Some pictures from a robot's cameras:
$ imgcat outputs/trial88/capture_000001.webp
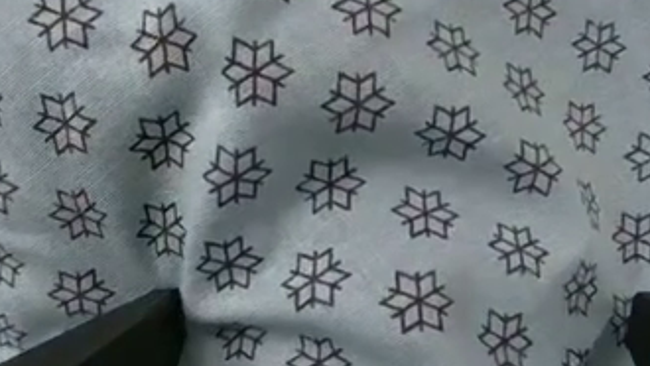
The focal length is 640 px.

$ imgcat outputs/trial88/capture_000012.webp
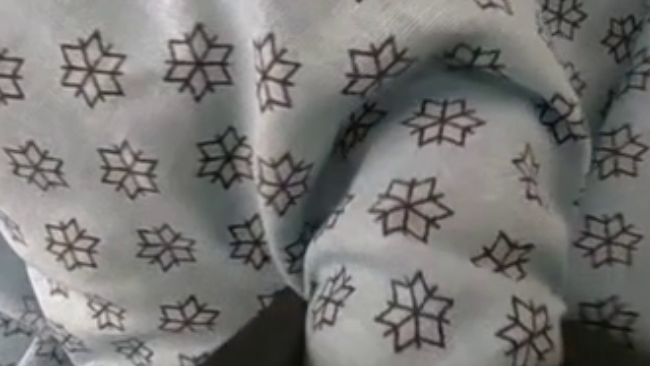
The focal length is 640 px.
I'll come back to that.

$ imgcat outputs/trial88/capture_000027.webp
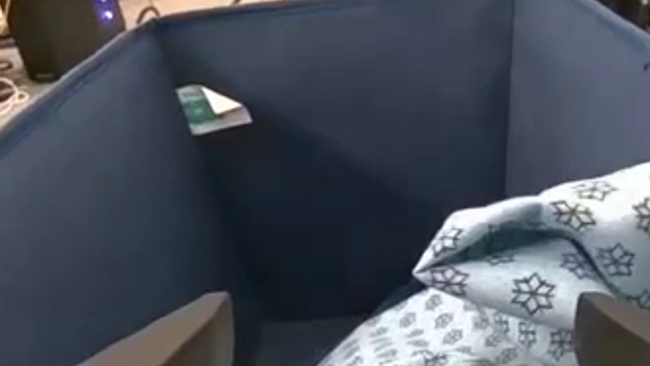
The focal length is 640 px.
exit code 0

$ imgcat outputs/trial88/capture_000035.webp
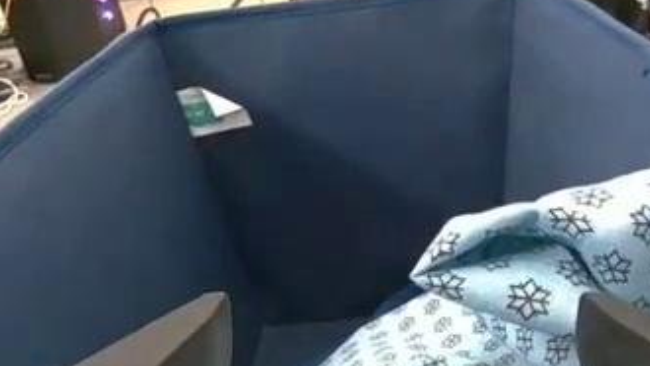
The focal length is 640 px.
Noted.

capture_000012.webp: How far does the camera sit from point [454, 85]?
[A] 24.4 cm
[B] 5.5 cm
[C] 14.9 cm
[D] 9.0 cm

[D]

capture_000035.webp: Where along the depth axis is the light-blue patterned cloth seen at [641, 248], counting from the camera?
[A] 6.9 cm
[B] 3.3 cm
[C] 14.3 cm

[C]

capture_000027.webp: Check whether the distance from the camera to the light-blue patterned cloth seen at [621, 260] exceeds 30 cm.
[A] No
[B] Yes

[A]

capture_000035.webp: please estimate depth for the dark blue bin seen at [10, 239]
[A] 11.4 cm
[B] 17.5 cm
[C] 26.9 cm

[C]

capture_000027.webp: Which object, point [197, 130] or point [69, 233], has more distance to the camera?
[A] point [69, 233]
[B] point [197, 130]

[B]

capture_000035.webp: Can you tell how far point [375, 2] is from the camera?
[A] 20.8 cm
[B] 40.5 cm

[B]

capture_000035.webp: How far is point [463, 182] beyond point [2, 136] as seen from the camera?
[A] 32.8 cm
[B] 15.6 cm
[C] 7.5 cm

[B]

